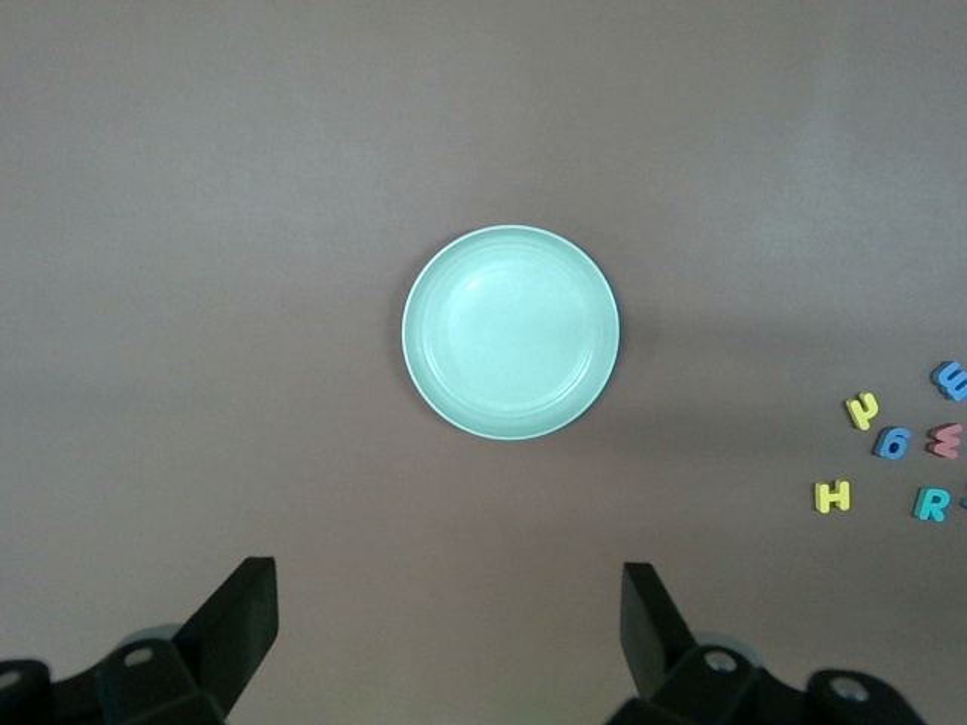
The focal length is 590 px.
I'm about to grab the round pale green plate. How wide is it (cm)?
19.9 cm
